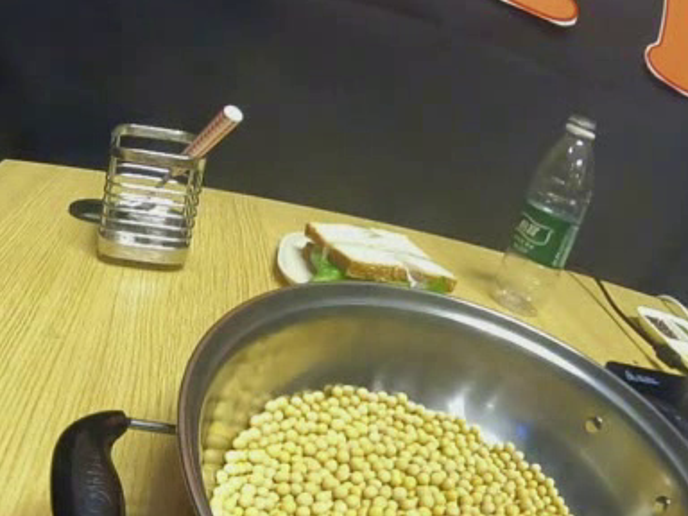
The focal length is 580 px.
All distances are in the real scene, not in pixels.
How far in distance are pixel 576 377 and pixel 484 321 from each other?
0.239 ft

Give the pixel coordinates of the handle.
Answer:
[92,509]

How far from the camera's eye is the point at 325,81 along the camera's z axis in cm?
71.6

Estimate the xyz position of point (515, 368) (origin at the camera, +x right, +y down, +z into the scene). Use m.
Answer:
(0.113, 0.072, 0.349)

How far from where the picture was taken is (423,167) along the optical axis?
0.78m

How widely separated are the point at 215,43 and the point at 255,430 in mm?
586

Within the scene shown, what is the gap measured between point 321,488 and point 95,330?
0.582 feet

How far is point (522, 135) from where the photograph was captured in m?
0.78

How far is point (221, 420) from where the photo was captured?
238 mm

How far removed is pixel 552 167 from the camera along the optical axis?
1.858 feet

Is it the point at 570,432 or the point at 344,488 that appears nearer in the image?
the point at 344,488

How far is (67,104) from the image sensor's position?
26.50 inches

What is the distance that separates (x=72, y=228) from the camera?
451 mm

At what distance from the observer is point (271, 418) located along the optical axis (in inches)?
10.92

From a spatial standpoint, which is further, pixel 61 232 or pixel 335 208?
pixel 335 208

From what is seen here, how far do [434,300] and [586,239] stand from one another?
0.61 meters

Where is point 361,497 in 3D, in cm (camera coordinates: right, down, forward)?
(1.5, 12.5, 25.3)

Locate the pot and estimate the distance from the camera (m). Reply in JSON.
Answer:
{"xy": [457, 506], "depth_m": 0.267}

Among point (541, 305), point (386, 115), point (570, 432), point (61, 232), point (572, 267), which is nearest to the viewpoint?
point (570, 432)
